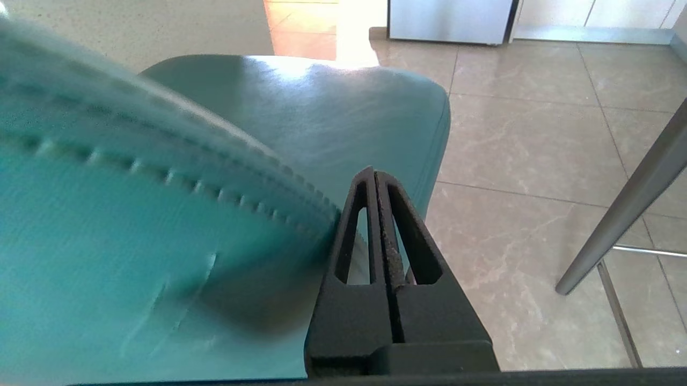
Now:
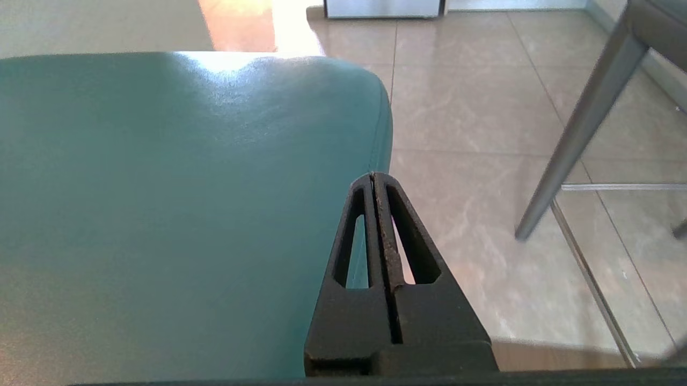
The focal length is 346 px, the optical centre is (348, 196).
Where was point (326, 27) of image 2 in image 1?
[386, 48]
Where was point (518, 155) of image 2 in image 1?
[570, 202]
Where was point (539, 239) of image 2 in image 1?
[582, 296]
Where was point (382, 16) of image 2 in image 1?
[444, 40]
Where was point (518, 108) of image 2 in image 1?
[576, 150]
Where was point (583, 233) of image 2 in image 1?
[634, 297]
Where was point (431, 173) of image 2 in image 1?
[475, 210]
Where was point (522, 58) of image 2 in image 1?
[588, 96]
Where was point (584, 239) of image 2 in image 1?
[634, 304]
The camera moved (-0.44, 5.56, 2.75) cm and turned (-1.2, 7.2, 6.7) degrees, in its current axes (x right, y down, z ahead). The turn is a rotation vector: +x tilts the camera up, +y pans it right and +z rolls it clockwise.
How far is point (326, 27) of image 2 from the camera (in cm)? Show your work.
In image 1: (386, 48)
Lens distortion: small
Corrected for the turn = (386, 48) rotated by (1.2, -7.2, -6.7) degrees = (325, 39)
Disparity in y = 39 − 27 = 12 px
Pixels from centre = 39 − 196 = -157 px
Depth = (focal length × move down − pixels from centre × move ahead) ÷ disparity = (346 × 5.56 − (-157) × 2.75) ÷ 12 = (1923.76 − (-431.75)) ÷ 12 = 2355.51 ÷ 12 = 196.3 cm
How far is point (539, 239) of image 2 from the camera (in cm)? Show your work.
In image 1: (582, 296)
Lens distortion: small
Corrected for the turn = (582, 296) rotated by (1.2, -7.2, -6.7) degrees = (531, 258)
Disparity in y = 258 − 239 = 19 px
Pixels from centre = 258 − 196 = 62 px
Depth = (focal length × move down − pixels from centre × move ahead) ÷ disparity = (346 × 5.56 − 62 × 2.75) ÷ 19 = (1923.76 − 170.5) ÷ 19 = 1753.26 ÷ 19 = 92.3 cm
